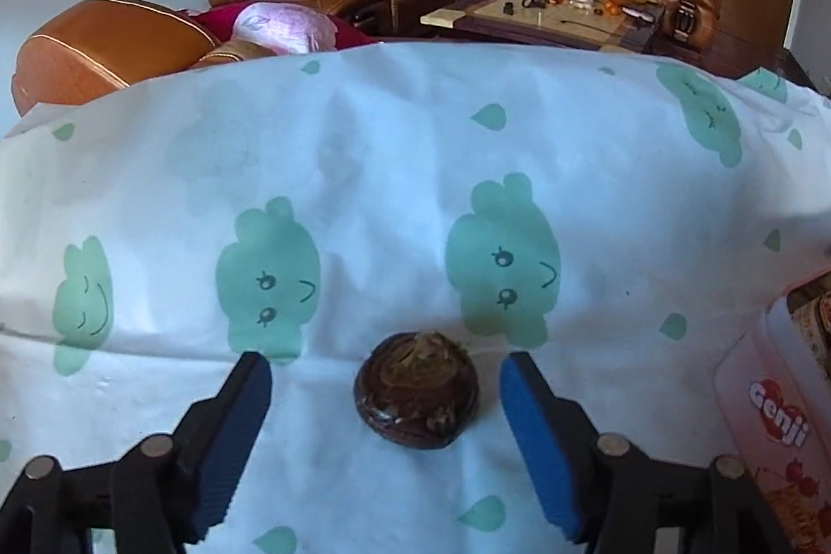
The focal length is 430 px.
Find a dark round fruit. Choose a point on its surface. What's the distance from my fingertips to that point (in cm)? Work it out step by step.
Where the fingertips would meet: at (383, 362), depth ≈ 13.1 cm
Dark round fruit: at (417, 386), depth ≈ 12.0 cm
Ahead = object depth − fingertip depth = 12.0 − 13.1 = -1.1 cm
Right of the fingertips ≈ 1.0 cm
Down from the fingertips ≈ 0.5 cm
Distance = √(ahead² + right² + down²) = √((-1.1)² + 1.0² + 0.5²) = 1.6 cm
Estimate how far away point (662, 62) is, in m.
0.173
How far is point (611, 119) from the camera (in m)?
0.156
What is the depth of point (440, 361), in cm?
12.5
